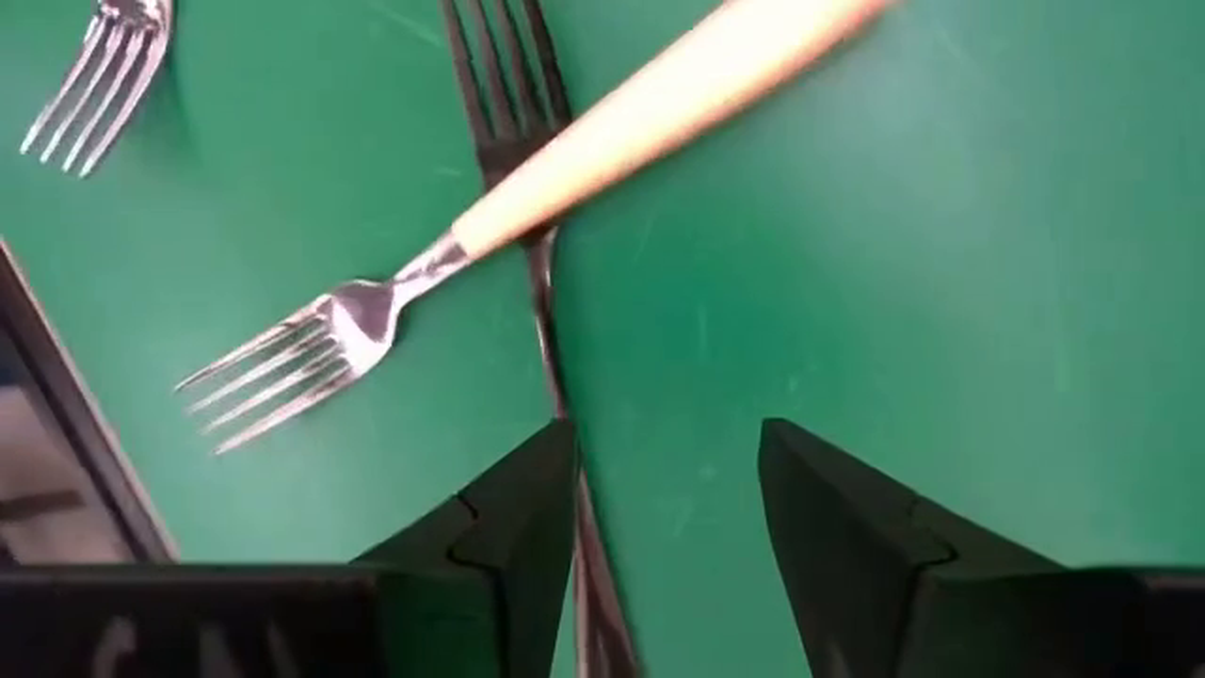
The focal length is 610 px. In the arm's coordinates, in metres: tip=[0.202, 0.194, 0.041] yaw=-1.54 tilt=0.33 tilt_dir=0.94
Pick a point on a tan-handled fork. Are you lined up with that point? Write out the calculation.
Tan-handled fork: pixel (548, 189)
Going straight down, the gripper lands at: (699, 386)
Gap right in the image ≈ -0.035 m
Gap up in the image ≈ 0.048 m
Image right, in the arm's axes = (cos(yaw), sin(yaw)) = (cos(-1.54), sin(-1.54)) = (0.031, -1.000)
Image up, in the arm's axes = (-sin(yaw), cos(yaw)) = (1.000, 0.031)
Move = gap right × image right + gap up × image up = -0.035 × (0.031, -1.000) + 0.048 × (1.000, 0.031) = (0.047, 0.036) m
Target = tip + move = (0.202, 0.194) + (0.047, 0.036) = (0.249, 0.230) m
Distance to move = √(0.047² + 0.036²) = 0.059 m
Lined up (within 0.02 m)? 0.059 ≥ 0.02, so no
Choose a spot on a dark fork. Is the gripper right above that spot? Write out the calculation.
Dark fork: pixel (548, 321)
Going straight down, the gripper lands at: (699, 386)
Gap right in the image ≈ -0.040 m
Gap up in the image ≈ 0.015 m
Image right, in the arm's axes = (cos(yaw), sin(yaw)) = (cos(-1.54), sin(-1.54)) = (0.031, -1.000)
Image up, in the arm's axes = (-sin(yaw), cos(yaw)) = (1.000, 0.031)
Move = gap right × image right + gap up × image up = -0.040 × (0.031, -1.000) + 0.015 × (1.000, 0.031) = (0.014, 0.040) m
Target = tip + move = (0.202, 0.194) + (0.014, 0.040) = (0.216, 0.234) m
Distance to move = √(0.014² + 0.040²) = 0.042 m
Lined up (within 0.02 m)? 0.042 ≥ 0.02, so no
